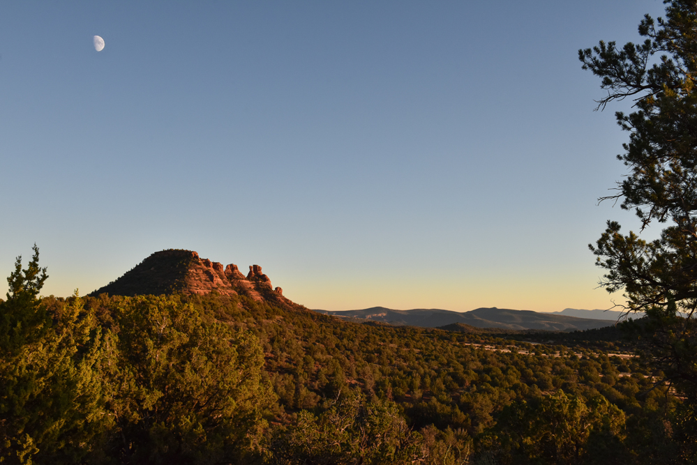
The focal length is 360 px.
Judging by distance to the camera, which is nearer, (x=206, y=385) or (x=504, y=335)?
(x=206, y=385)

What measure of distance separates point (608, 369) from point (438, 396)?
20.0 metres

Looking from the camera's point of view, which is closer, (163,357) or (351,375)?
(163,357)

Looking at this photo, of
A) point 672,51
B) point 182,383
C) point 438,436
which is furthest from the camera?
point 438,436

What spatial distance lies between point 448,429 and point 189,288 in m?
51.6

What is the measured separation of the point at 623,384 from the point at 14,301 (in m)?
39.2

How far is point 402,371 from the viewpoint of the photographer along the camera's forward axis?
108ft

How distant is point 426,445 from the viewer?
12.6 metres

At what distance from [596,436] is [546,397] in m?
1.93

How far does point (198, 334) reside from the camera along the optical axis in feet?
52.0

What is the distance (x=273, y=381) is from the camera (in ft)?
83.1

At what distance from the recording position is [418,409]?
78.1 feet

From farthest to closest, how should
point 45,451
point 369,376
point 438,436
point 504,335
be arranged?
1. point 504,335
2. point 369,376
3. point 438,436
4. point 45,451

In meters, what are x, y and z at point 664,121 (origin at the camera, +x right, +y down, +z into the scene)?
(6.13, -2.15, 7.02)

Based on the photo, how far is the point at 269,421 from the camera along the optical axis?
20.6 metres

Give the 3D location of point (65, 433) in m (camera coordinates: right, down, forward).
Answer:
(-8.45, 6.03, 10.82)

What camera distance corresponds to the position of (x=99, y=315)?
3098 cm

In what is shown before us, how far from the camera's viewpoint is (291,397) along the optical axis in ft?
79.1

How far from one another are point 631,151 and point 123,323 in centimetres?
1808

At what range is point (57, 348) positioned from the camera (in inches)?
441

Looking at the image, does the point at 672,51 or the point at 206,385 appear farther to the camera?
the point at 206,385

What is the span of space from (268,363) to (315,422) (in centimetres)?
2076

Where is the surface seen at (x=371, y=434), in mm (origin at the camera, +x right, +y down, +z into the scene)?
(633, 5560, 9945)
